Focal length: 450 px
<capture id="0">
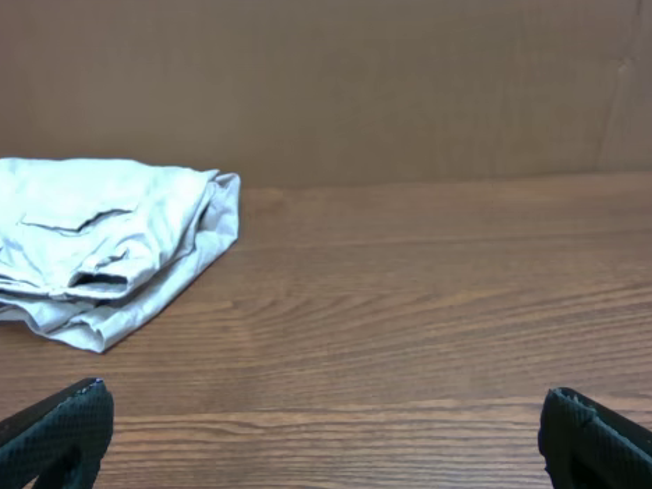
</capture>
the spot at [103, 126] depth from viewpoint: 56.9 cm
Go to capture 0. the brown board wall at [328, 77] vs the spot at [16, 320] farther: the brown board wall at [328, 77]
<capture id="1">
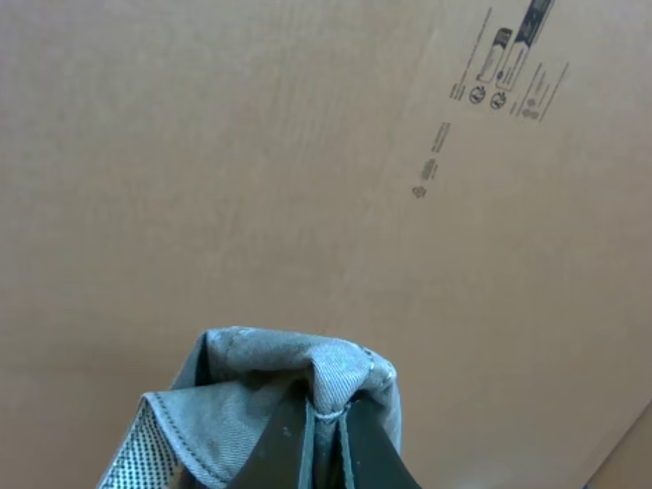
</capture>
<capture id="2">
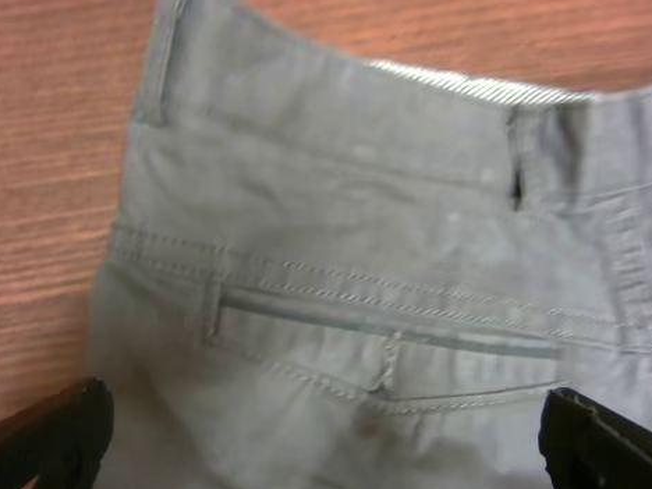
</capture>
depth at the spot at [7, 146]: 16.3 cm
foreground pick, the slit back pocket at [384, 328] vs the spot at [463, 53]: the slit back pocket at [384, 328]
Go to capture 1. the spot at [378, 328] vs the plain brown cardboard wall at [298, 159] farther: the spot at [378, 328]
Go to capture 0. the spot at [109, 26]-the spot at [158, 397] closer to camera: the spot at [158, 397]
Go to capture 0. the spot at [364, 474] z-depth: 25.8 cm
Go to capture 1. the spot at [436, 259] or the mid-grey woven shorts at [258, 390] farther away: the spot at [436, 259]
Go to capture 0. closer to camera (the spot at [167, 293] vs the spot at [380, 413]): the spot at [380, 413]
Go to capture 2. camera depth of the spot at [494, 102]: 19.9 cm
